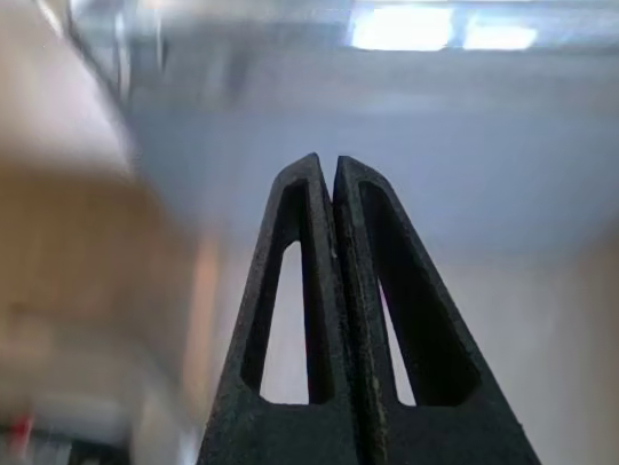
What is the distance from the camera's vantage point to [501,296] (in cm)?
120.5

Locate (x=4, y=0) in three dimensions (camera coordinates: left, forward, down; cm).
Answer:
(27.9, 65.5, -21.2)

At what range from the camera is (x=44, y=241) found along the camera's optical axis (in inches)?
48.18

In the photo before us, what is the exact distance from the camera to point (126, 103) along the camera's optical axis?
2.172 feet

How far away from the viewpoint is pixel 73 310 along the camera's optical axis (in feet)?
3.922

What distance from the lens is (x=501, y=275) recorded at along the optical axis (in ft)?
3.980

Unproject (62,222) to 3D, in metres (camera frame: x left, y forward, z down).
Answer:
(0.417, 1.230, -0.018)

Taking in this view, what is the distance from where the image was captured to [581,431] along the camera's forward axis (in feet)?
3.792

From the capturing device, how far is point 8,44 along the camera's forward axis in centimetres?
73.0

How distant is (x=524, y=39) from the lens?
21.87 inches

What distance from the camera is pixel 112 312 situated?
3.913 feet

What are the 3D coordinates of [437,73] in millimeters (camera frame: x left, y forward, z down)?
(-102, 610, -130)
